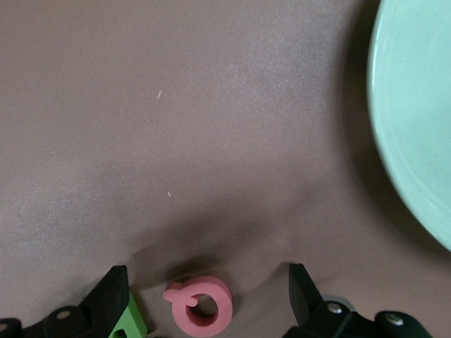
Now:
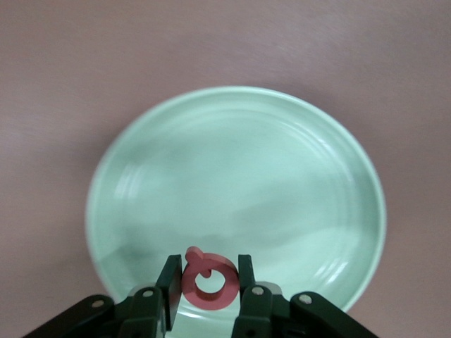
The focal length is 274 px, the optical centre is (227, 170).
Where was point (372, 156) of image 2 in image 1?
out of view
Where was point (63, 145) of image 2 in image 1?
[277, 27]
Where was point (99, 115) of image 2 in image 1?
out of view
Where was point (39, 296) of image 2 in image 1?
[256, 281]
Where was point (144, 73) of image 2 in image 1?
out of view
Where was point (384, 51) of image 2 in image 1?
out of view
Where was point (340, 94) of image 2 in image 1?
out of view
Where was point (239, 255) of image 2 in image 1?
on the gripper
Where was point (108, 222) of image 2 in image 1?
[380, 107]
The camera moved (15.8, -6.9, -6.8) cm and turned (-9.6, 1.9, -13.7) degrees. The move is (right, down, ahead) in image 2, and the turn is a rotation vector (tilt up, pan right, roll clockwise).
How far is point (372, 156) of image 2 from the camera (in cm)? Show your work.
In image 1: out of view, so can't triangulate
Depth: about 19.1 cm
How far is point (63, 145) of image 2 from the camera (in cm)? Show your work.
In image 1: (277, 27)
Lens distortion: small
Corrected for the turn = (277, 27) rotated by (9.6, -1.9, 13.7) degrees = (314, -18)
Disparity in x = 314 - 63 = 251 px
Pixels from centre = 314 - 227 = 87 px
Depth = (focal length * move right - pixels from centre * move ahead) / disparity = (274 * 15.8 - 87 * (-6.8)) / 251 = (4329.2 - (-591.6)) / 251 = 4920.8 / 251 = 19.6 cm
